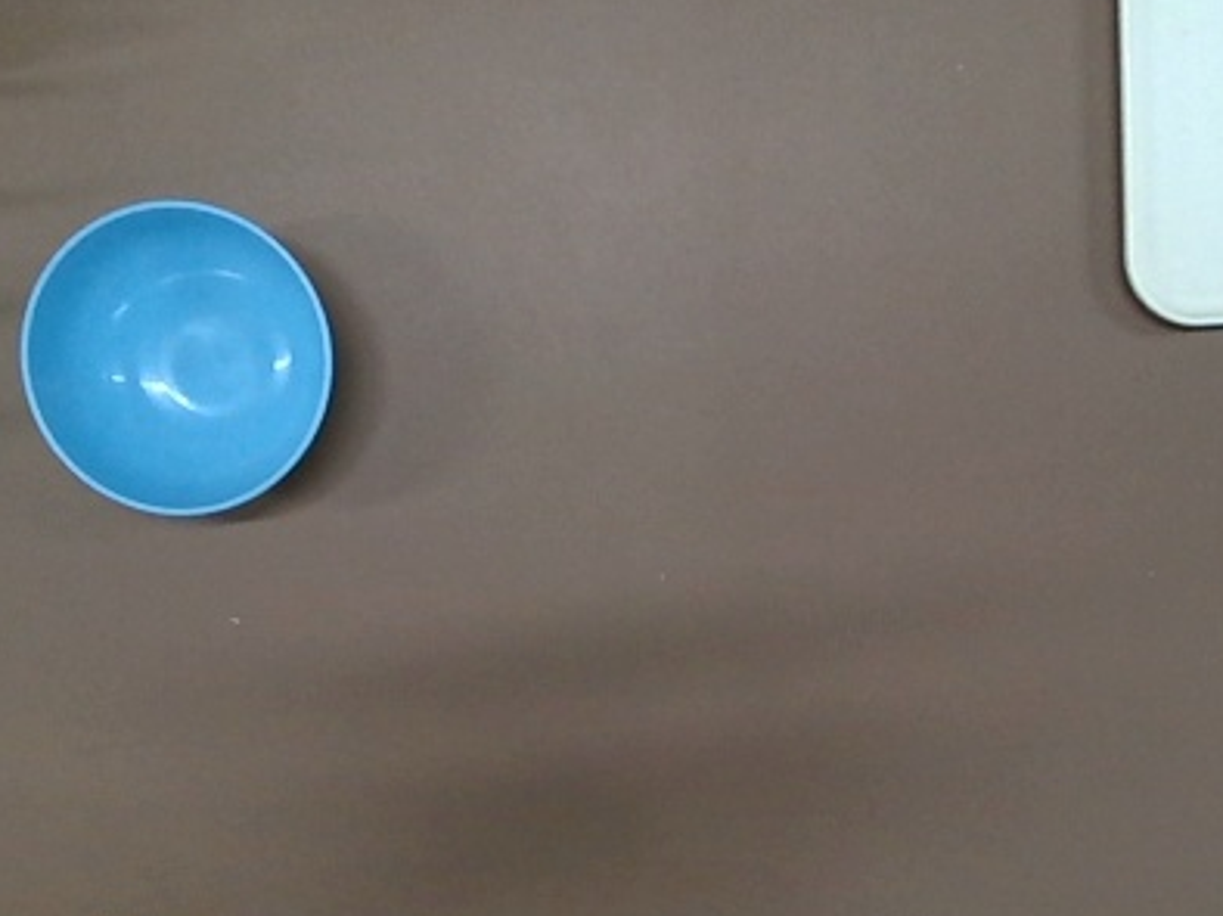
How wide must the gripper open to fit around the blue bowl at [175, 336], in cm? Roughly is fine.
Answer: 13 centimeters
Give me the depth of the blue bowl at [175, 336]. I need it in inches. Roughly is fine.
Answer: 22 inches
